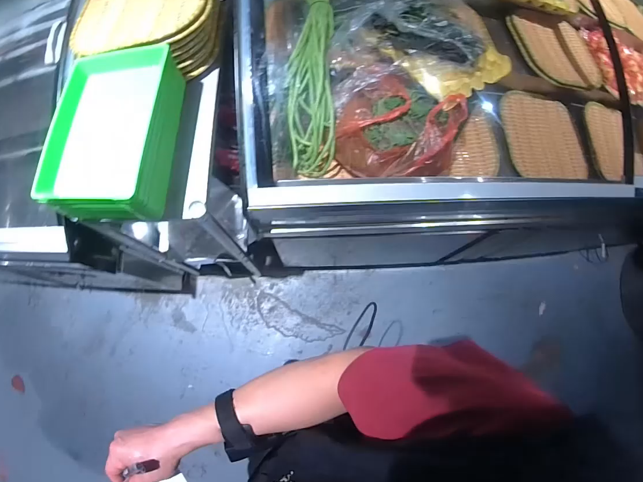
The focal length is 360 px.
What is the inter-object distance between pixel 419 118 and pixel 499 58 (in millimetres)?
327

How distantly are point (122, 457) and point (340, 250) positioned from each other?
1.19 m

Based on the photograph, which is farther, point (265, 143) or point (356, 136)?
point (356, 136)

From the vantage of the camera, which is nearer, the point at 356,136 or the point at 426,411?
the point at 426,411

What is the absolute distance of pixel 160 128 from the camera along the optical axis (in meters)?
0.51

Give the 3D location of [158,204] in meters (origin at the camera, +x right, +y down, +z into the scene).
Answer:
(-0.268, -0.059, 0.542)

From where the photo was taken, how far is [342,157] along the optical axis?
726 millimetres

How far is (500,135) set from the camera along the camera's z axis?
0.85 metres

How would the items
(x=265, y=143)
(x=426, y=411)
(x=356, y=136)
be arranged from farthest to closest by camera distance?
(x=356, y=136) > (x=265, y=143) > (x=426, y=411)

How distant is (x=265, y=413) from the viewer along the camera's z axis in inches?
14.04

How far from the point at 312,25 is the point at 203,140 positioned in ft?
1.26

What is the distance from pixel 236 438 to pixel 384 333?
111.6cm

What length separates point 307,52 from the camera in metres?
0.71

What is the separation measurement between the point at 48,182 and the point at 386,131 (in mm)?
629

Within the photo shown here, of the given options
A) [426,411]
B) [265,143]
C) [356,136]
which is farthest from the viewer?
[356,136]

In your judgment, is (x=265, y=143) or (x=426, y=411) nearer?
(x=426, y=411)

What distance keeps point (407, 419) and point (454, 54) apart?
0.73m

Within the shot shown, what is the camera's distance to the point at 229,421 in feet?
1.23

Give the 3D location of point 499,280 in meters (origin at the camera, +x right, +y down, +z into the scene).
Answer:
(0.784, 0.180, 1.416)

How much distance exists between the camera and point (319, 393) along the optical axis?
1.163 ft

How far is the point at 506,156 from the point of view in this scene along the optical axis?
0.84m

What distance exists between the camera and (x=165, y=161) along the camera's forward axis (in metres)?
0.54

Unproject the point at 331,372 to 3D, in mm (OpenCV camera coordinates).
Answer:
(14, 140, 363)
